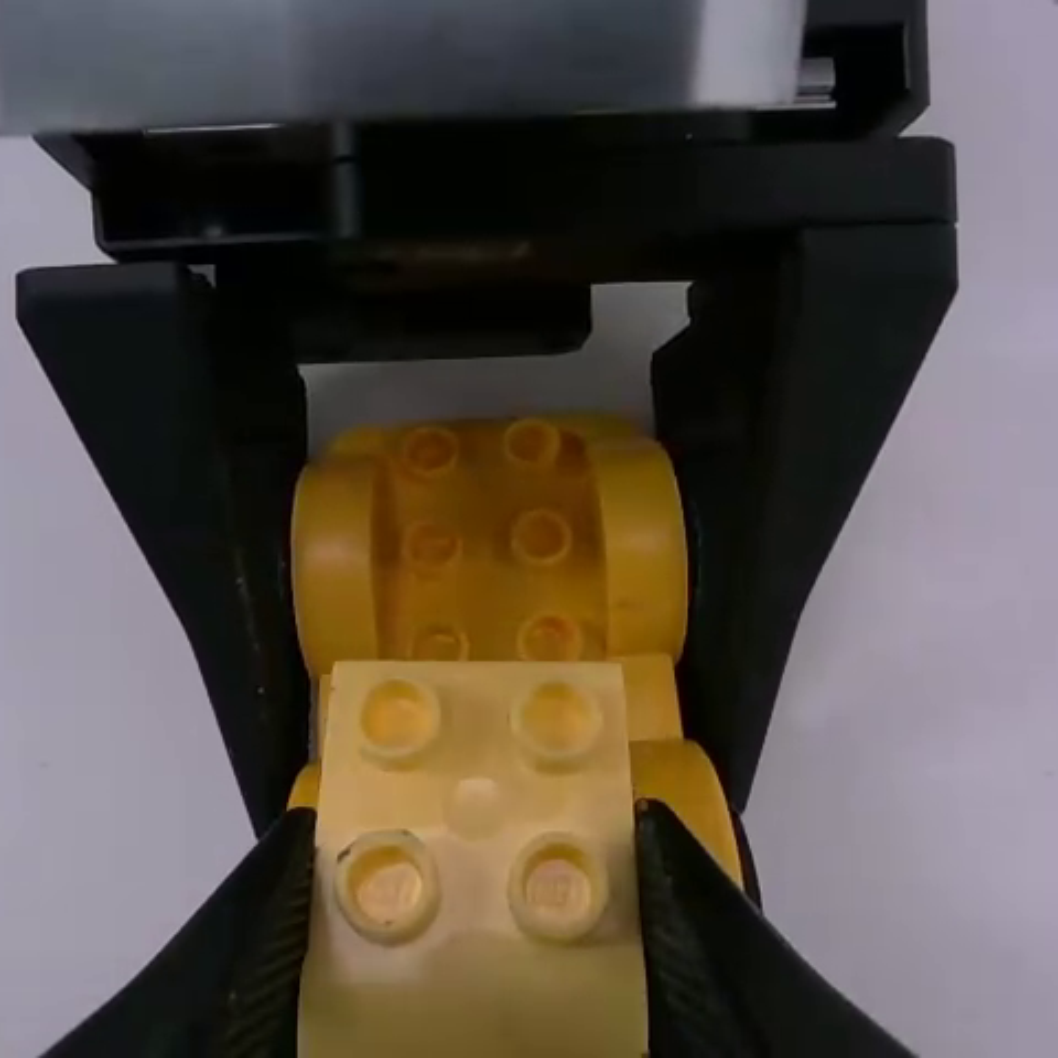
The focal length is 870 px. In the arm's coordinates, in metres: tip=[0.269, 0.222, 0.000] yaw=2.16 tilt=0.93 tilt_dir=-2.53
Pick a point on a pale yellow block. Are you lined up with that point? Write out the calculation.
Pale yellow block: at (474, 970)
Where the gripper would land if lowered vertically: (471, 856)
Offset right in the image ≈ 0.001 m
Offset up in the image ≈ -0.011 m
Image right, in the arm's axes = (cos(yaw), sin(yaw)) = (cos(2.16), sin(2.16)) = (-0.556, 0.831)
Image up, in the arm's axes = (-sin(yaw), cos(yaw)) = (-0.831, -0.556)
Move = offset right × image right + offset up × image up = 0.001 × (-0.556, 0.831) + (-0.011) × (-0.831, -0.556) = (0.009, 0.007) m
New position = tip + move = (0.269, 0.222) + (0.009, 0.007) = (0.278, 0.229) m
Length of the move = √(0.009² + 0.007²) = 0.011 m
Lined up (within 0.02 m)? 0.011 < 0.02, so yes
